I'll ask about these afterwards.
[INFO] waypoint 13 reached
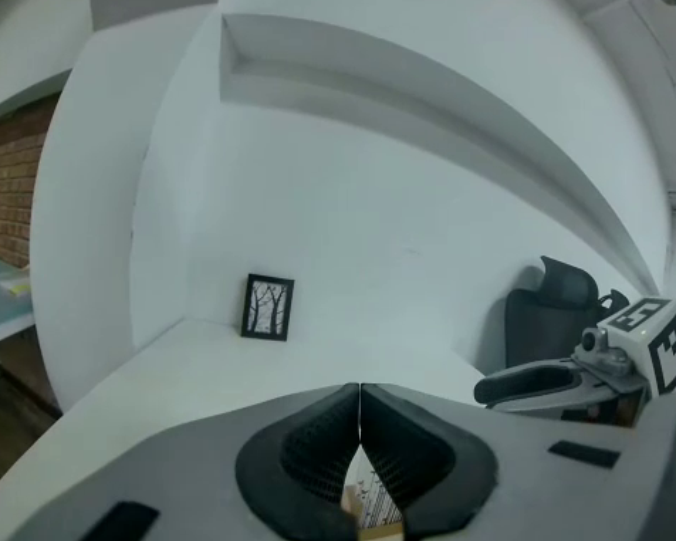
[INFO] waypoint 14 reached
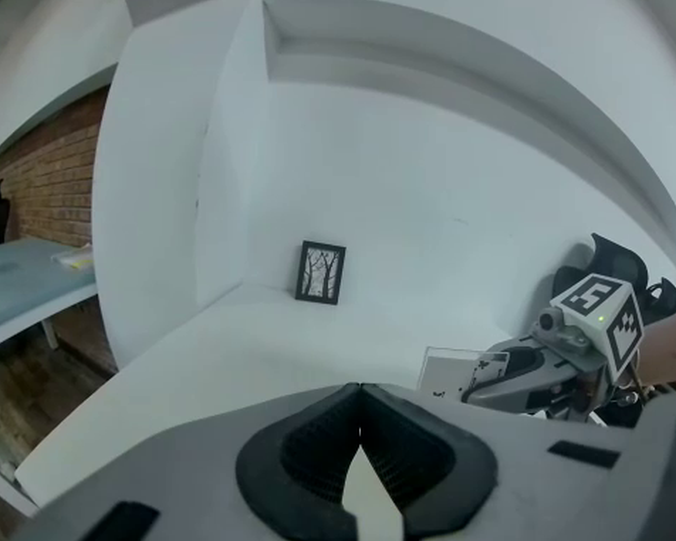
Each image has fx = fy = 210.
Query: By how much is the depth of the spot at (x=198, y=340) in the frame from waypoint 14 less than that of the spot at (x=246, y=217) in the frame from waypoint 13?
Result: 17 centimetres
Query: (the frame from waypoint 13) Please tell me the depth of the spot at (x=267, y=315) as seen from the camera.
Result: 50 centimetres
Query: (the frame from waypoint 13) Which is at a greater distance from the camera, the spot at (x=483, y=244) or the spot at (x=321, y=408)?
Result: the spot at (x=483, y=244)
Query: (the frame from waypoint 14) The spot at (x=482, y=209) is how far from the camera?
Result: 51 centimetres
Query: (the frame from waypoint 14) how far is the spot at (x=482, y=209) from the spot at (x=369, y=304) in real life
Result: 42 centimetres
